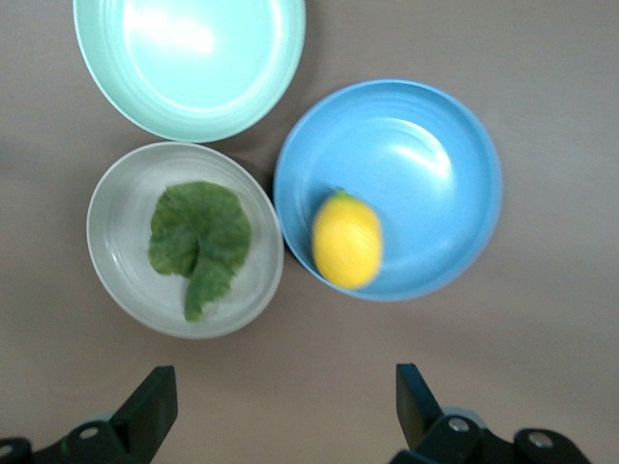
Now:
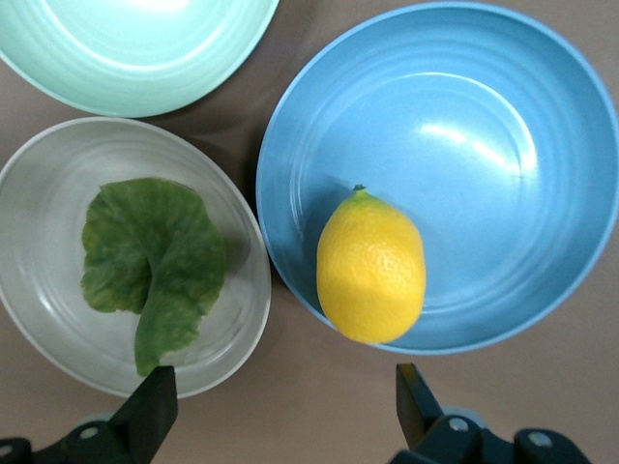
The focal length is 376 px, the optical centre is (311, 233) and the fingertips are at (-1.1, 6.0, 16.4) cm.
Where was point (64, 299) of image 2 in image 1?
[132, 266]
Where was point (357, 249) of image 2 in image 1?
[339, 228]
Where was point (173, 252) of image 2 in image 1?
[215, 232]
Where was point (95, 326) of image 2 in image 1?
[154, 285]
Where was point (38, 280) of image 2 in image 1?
[114, 252]
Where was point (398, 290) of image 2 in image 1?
[364, 254]
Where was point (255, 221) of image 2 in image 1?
[273, 211]
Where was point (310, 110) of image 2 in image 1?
[311, 139]
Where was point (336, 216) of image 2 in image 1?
[325, 206]
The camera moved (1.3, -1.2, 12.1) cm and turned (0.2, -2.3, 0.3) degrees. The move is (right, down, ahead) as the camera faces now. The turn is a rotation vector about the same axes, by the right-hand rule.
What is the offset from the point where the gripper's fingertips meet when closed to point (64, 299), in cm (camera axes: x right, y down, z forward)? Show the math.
Same point in image 1: (132, 266)
Lens distortion: small
Corrected for the turn = (132, 266) rotated by (-0.2, 2.3, -0.3) degrees = (150, 268)
Disparity in x = 150 − 64 = 86 px
Pixels from centre = 150 − 311 = -161 px
Depth = (focal length × move right − pixels from centre × move ahead) ÷ disparity = (376 × 1.3 − (-161) × 12.1) ÷ 86 = (488.8 − (-1948.1)) ÷ 86 = 2436.9 ÷ 86 = 28.3 cm
Right of the camera ≈ -18.9 cm
Down from the camera ≈ 5.0 cm
From the fingertips = (right, down, depth) − fingertips = (-18.9, 5.0, 28.3) − (-1.1, 6.0, 16.4) = (-17.8, -1.0, 11.9) cm
Between the fingers? no
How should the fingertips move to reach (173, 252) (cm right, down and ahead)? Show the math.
Same point in image 1: (215, 232)
Lens distortion: small
Corrected for the turn = (215, 232) rotated by (-0.2, 2.3, -0.3) degrees = (231, 234)
Disparity in x = 231 − 173 = 58 px
Pixels from centre = 231 − 311 = -80 px
Depth = (focal length × move right − pixels from centre × move ahead) ÷ disparity = (376 × 1.3 − (-80) × 12.1) ÷ 58 = (488.8 − (-968)) ÷ 58 = 1456.8 ÷ 58 = 25.1 cm
Right of the camera = (x − centre x) × depth ÷ focal length = (173 − 311) × 25.1 ÷ 376 = -9.2 cm
Down from the camera = (y − centre y) × depth ÷ focal length = (252 − 233) × 25.1 ÷ 376 = 1.3 cm
From the fingertips = (right, down, depth) − fingertips = (-9.2, 1.3, 25.1) − (-1.1, 6.0, 16.4) = (-8.1, -4.7, 8.7) cm
Between the fingers? no
